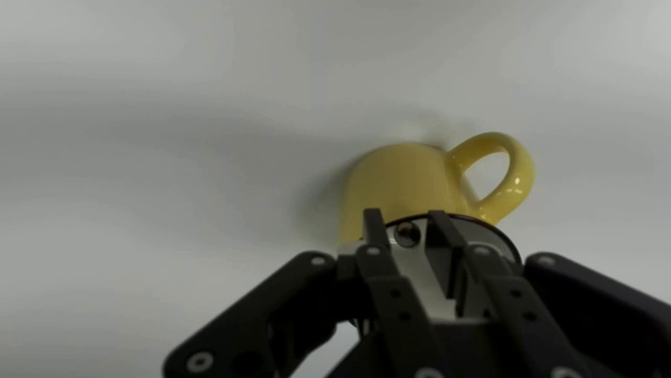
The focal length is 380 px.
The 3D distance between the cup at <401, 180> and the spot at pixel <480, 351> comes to 12cm.
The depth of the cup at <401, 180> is 20cm.
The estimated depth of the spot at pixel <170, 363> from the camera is 8cm.
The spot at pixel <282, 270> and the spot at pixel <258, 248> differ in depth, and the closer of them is the spot at pixel <282, 270>.
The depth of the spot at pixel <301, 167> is 26cm.
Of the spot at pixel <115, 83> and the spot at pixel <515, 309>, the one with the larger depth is the spot at pixel <115, 83>.
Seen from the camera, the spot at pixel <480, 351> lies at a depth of 9cm.
